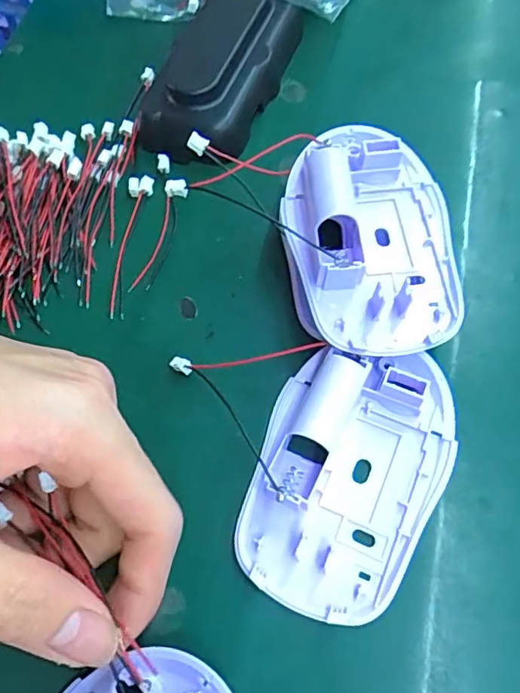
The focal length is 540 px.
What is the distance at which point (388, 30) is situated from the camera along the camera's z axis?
10.84 inches

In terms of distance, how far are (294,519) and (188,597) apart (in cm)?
4.2

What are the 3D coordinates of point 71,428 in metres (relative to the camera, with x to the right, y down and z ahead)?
(-0.048, 0.021, 0.140)

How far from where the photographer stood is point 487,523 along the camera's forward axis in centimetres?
18.1

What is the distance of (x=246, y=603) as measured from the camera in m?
0.175

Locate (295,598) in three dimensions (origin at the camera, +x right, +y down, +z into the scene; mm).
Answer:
(11, 80, 172)

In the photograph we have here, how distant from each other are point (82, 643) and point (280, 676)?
0.207ft

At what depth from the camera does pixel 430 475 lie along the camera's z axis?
185mm

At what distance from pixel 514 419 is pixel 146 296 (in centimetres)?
14.9

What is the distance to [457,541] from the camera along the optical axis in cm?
17.8

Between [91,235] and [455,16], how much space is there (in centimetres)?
21.8

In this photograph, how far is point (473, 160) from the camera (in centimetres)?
24.5

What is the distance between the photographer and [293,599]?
17.2cm

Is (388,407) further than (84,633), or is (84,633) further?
(388,407)

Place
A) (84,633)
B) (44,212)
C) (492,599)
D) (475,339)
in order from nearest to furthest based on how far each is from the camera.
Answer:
1. (84,633)
2. (492,599)
3. (475,339)
4. (44,212)

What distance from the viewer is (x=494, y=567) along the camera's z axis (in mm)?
175

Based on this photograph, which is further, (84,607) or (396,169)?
(396,169)

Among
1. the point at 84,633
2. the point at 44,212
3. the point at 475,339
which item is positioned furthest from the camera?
the point at 44,212

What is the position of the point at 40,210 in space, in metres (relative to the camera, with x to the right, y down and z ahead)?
(-0.097, -0.060, 0.240)

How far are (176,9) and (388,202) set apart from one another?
0.171 metres

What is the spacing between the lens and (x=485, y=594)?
0.172 meters

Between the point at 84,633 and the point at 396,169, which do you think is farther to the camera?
the point at 396,169

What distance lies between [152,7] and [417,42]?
0.144 m
